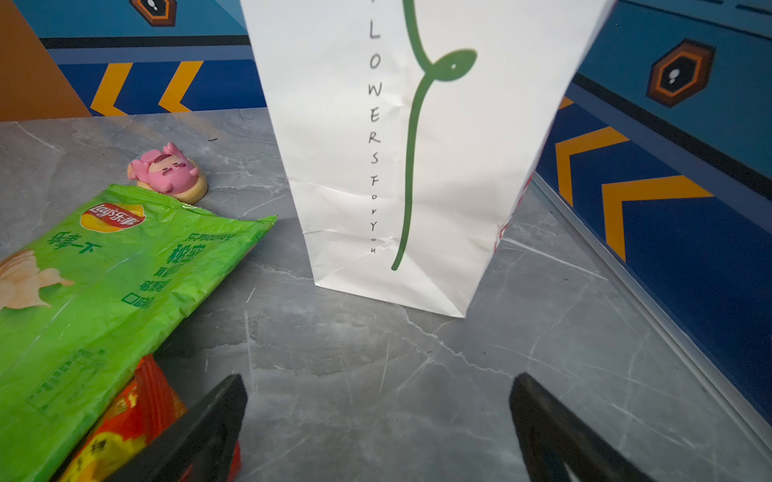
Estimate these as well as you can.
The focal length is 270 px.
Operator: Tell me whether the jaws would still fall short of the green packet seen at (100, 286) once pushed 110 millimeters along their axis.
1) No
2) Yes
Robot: 1) No
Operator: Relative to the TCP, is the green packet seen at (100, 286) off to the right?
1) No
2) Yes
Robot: 1) No
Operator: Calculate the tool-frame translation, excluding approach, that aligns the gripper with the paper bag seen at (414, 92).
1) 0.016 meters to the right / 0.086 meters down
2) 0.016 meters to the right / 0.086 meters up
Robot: 2) 0.016 meters to the right / 0.086 meters up
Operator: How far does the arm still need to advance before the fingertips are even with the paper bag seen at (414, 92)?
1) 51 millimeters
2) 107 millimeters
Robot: 1) 51 millimeters
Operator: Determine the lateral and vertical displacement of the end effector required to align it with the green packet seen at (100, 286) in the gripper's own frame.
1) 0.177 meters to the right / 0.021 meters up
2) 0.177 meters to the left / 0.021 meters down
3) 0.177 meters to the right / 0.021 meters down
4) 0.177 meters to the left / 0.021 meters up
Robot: 2) 0.177 meters to the left / 0.021 meters down
